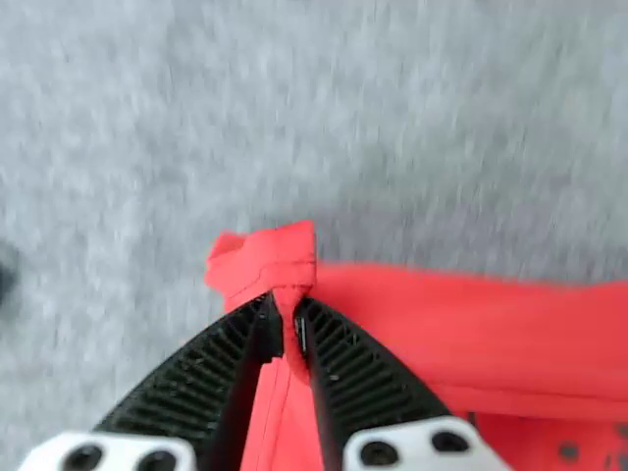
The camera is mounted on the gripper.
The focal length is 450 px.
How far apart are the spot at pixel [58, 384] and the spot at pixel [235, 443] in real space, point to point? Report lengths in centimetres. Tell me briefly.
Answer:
Roughly 15.4 cm.
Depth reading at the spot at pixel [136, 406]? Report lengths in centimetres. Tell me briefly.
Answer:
About 8.5 cm from the camera.
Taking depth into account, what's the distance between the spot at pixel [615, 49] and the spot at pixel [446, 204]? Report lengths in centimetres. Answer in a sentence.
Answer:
I'd say 11.0 cm.
